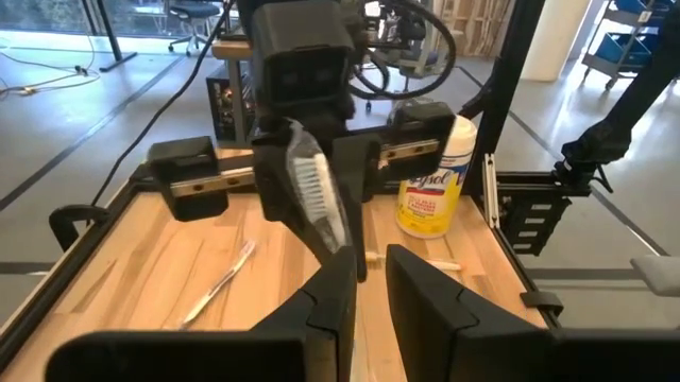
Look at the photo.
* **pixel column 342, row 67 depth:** 7.4 in
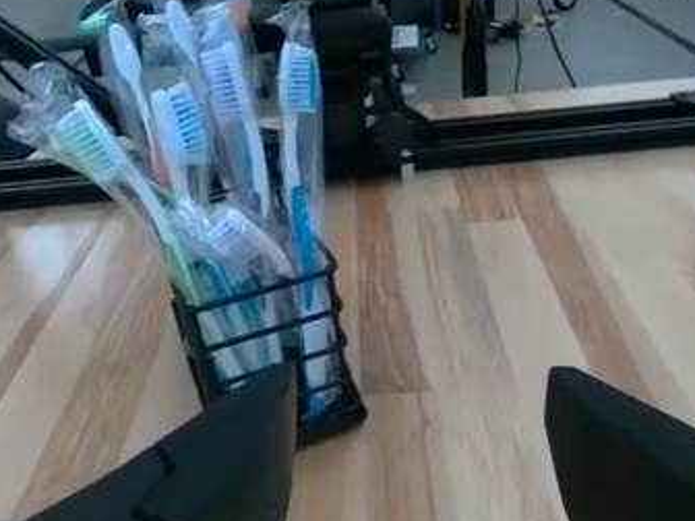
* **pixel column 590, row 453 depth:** 3.4 in
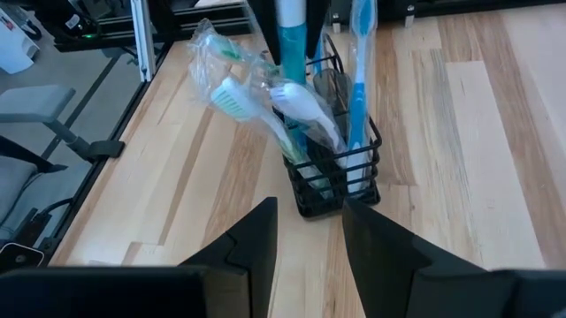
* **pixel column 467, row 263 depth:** 2.4 in
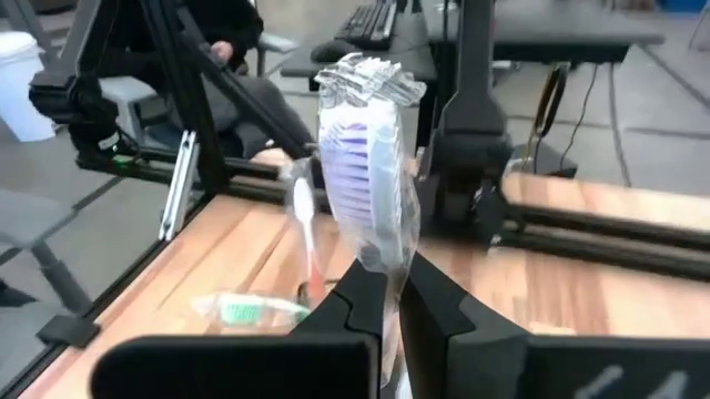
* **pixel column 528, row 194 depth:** 21.3 in
